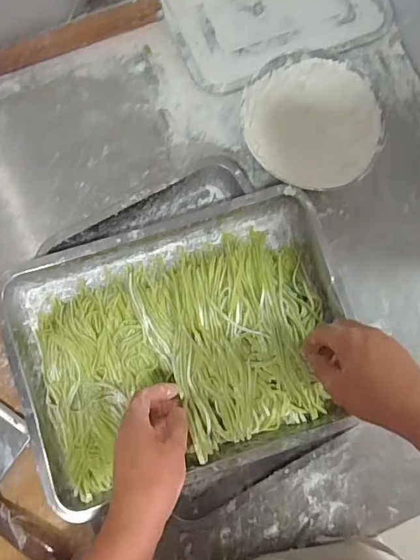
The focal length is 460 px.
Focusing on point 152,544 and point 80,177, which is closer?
point 152,544

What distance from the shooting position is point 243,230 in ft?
1.922

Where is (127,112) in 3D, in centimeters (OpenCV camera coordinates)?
(-11.8, -23.7, 64.7)

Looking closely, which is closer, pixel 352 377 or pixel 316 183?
pixel 352 377

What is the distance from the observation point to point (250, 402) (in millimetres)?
532

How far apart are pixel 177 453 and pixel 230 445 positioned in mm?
133

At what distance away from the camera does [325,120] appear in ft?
2.092

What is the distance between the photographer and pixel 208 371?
532 millimetres

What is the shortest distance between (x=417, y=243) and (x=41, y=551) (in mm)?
614

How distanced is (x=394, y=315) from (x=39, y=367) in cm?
46.1

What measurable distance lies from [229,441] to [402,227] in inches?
14.90

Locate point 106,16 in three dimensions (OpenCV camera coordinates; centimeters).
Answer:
(-14.4, -36.7, 63.2)

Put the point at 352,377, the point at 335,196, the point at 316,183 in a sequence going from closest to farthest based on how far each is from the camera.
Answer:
1. the point at 352,377
2. the point at 316,183
3. the point at 335,196

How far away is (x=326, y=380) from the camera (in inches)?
17.79

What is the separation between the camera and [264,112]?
0.639 m

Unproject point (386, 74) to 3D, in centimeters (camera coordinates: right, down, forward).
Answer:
(26.3, -30.7, 70.0)

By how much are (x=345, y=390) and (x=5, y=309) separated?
0.366 m

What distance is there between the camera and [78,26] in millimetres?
628

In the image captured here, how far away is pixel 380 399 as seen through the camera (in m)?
0.412

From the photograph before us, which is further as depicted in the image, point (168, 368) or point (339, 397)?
point (168, 368)

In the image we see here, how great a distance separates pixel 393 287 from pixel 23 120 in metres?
0.560

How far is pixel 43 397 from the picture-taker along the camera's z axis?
52.3cm

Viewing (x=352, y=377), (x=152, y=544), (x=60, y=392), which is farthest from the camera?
(x=60, y=392)
